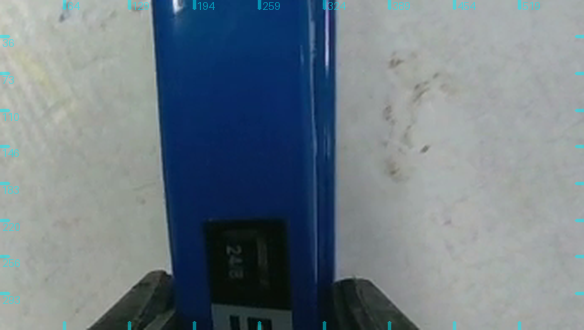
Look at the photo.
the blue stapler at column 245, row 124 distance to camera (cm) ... 11
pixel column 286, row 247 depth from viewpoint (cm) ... 11
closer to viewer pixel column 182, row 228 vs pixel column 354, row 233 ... pixel column 182, row 228
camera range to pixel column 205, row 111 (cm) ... 11
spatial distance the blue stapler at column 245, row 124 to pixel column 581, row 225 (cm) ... 11
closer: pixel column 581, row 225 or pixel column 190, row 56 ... pixel column 190, row 56
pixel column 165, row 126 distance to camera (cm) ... 11
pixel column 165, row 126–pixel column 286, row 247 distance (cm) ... 3
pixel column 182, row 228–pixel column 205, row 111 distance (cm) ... 2
